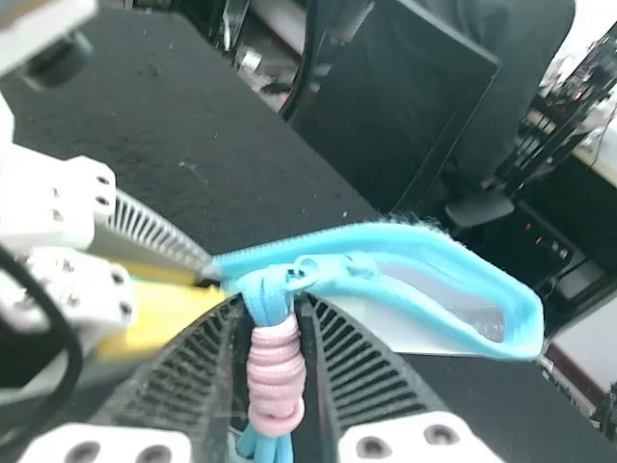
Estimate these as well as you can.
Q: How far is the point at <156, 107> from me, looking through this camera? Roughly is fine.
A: Close to 494 mm.
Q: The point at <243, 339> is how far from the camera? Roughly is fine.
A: Approximately 122 mm.
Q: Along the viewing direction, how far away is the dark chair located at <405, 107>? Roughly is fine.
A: Roughly 700 mm from the viewpoint.
